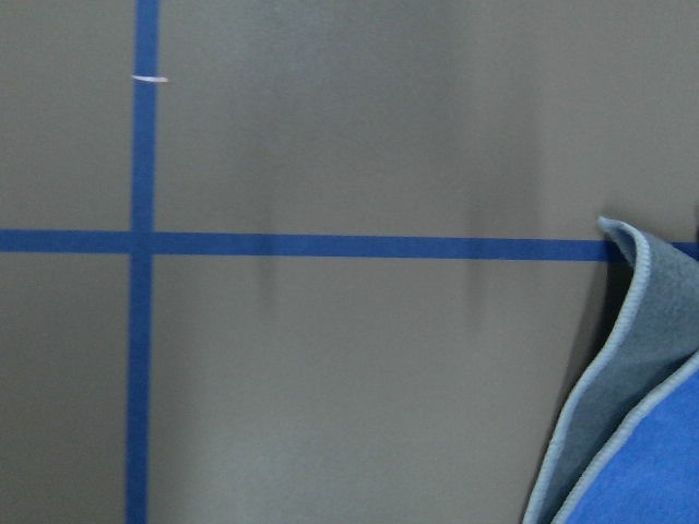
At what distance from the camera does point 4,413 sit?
0.699 feet

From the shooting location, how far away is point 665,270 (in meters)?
0.233

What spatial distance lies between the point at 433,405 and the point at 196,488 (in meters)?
0.112

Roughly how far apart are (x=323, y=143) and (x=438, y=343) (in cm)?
10.4

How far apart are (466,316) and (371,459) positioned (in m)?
0.079

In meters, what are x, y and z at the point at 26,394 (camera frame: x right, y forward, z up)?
(-0.138, 0.214, -0.057)

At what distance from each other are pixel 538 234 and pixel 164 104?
0.176 metres

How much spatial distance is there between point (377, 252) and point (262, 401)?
3.30 inches

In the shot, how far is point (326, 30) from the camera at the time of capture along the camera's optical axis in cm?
22.0

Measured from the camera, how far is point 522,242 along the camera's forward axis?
23.4 centimetres

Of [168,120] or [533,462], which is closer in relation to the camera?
[168,120]

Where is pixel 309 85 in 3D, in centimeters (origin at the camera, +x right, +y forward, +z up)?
(-1.8, 22.1, 7.6)

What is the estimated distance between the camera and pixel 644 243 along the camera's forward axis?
0.233 meters

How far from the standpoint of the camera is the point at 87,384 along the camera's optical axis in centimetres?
21.6

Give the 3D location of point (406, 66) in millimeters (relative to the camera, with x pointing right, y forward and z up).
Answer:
(25, 225, 87)

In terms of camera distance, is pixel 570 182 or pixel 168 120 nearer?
pixel 168 120

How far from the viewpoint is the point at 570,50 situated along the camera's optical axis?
0.764 feet

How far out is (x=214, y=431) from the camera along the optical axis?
223mm

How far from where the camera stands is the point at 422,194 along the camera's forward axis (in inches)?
8.99

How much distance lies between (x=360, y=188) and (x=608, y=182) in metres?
0.118
